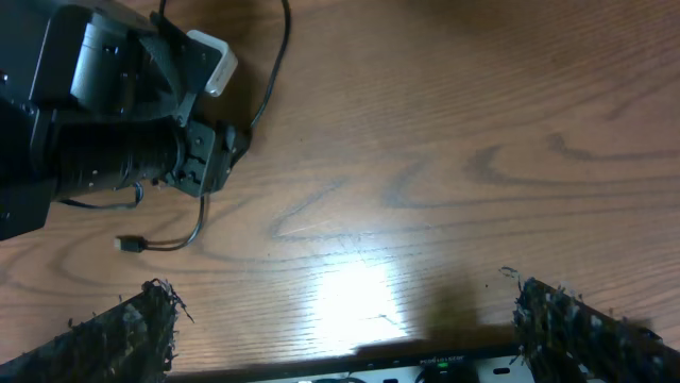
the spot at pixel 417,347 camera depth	37.9 centimeters
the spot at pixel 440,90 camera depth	34.9 centimeters
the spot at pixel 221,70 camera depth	28.8 centimeters
